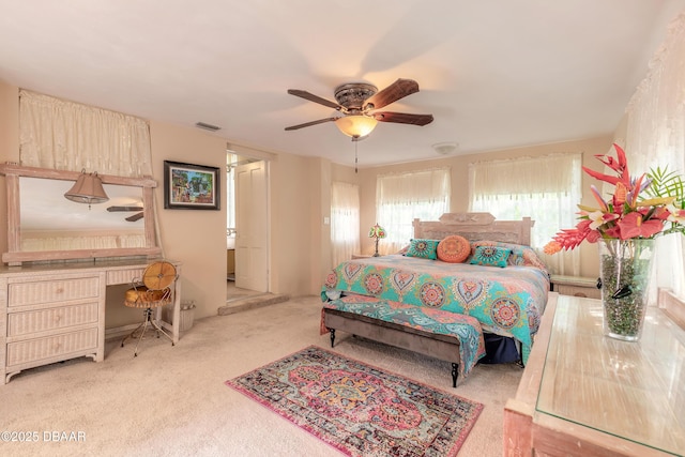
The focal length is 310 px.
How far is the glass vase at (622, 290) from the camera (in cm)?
115.8
